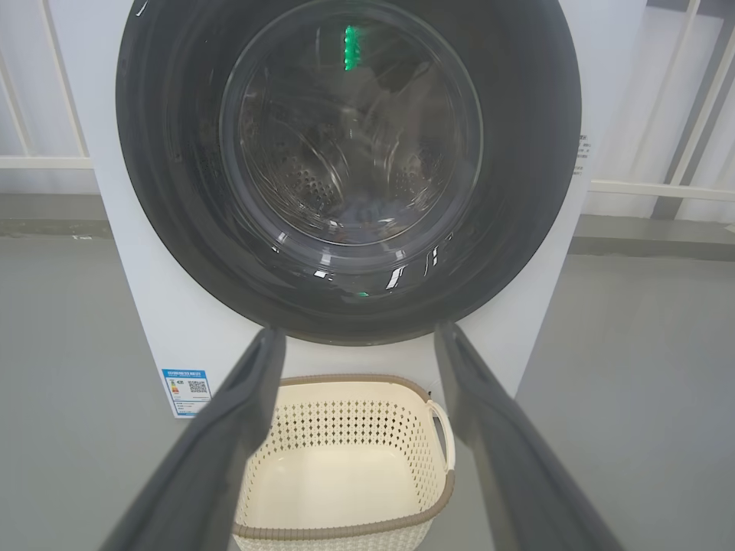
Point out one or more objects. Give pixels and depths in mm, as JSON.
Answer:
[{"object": "white washing machine", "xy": [132, 252], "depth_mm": 447}, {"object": "cream basket", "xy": [347, 474], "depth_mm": 558}]

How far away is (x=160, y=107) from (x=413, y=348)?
16.68 inches

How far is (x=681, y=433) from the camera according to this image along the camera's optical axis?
63.0 centimetres

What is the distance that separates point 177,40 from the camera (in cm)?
32.3

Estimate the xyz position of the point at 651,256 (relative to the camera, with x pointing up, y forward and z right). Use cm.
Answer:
(6.3, 123.5, 96.1)

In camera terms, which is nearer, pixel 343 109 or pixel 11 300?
pixel 343 109

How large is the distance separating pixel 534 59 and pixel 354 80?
0.176 meters

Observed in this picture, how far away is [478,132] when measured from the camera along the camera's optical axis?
385mm

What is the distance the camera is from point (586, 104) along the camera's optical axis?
15.21 inches

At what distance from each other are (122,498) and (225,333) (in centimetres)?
26.3

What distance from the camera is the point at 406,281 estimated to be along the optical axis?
1.527 ft

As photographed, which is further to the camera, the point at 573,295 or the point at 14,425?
the point at 573,295

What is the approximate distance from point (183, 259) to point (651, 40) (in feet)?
4.413

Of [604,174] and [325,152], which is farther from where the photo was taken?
[604,174]

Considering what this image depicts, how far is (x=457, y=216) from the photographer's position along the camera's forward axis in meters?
0.445

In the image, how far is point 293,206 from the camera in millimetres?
461

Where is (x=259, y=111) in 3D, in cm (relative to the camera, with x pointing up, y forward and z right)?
(17.8, 39.9, -11.8)

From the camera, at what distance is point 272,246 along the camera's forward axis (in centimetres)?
45.5
